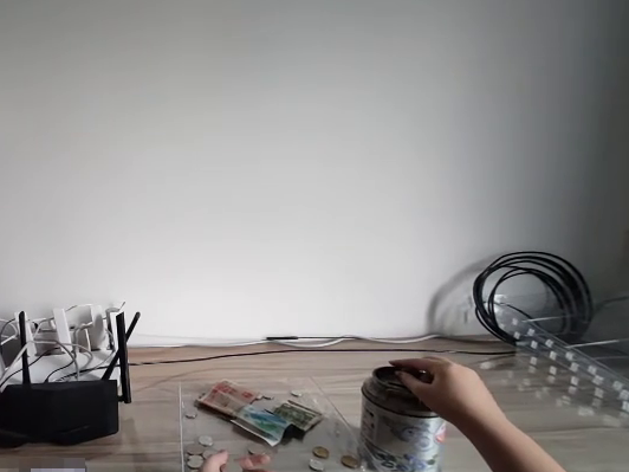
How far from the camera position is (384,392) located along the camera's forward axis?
52.6 centimetres

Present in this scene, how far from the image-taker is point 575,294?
4.215 feet

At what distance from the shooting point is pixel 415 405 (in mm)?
518

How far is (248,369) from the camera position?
0.82 metres

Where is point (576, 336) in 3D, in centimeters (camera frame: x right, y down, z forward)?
(58.0, 33.7, 121.6)

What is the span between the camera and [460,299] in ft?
3.81

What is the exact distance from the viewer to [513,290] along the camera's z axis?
1.23 meters

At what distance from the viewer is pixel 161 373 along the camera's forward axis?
2.477 feet

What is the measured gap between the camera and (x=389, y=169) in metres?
1.47

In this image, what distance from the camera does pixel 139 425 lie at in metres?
0.55

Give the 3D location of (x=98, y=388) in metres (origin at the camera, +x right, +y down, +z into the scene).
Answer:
(-0.361, 0.356, 0.539)

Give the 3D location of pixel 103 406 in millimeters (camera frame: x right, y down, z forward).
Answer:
(-325, 371, 499)

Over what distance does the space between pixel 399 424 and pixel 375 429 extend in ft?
0.12
